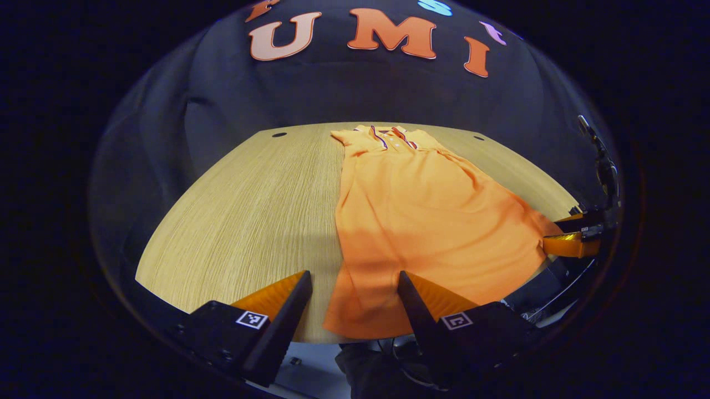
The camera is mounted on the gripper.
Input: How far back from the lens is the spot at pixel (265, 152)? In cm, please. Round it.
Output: Depth: 43 centimeters.
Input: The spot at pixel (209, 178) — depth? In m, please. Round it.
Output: It's about 0.33 meters away.
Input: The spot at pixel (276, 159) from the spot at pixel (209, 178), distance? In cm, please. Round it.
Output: 19 centimeters or so.
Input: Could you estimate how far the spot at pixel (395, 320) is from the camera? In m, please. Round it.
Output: That's 0.12 meters.
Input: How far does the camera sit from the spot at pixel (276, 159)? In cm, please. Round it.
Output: Close to 38 centimeters.
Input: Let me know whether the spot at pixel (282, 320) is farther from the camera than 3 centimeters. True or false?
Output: true
